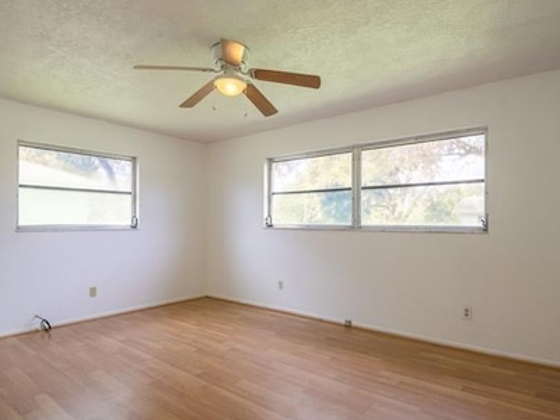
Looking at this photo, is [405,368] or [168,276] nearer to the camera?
[405,368]

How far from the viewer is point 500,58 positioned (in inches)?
109

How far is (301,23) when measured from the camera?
7.59 feet

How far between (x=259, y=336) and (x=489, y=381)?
6.96ft

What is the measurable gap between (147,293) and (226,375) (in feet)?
8.90

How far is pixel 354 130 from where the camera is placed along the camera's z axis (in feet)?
13.7

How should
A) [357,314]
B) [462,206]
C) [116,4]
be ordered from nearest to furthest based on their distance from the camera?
[116,4], [462,206], [357,314]

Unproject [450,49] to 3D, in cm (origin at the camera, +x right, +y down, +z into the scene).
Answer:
(127, -118, 264)

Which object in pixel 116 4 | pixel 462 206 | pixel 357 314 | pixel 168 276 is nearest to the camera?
pixel 116 4

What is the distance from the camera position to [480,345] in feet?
10.5

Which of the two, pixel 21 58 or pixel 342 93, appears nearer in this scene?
pixel 21 58

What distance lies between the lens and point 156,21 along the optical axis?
232 cm

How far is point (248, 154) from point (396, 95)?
2.38 meters

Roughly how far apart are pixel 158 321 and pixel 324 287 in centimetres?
207

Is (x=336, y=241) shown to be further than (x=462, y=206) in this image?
Yes

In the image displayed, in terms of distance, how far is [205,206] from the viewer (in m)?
5.84

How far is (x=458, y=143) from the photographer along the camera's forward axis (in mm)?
3461

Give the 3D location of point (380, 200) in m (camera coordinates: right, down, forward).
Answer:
(1.14, -0.09, 3.97)

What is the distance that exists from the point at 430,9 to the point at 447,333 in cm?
283

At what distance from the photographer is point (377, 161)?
4022 mm

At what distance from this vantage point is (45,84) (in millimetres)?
3399

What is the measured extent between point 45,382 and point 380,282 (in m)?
3.16

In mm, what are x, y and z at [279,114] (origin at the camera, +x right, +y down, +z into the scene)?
(0, -1129, 4248)
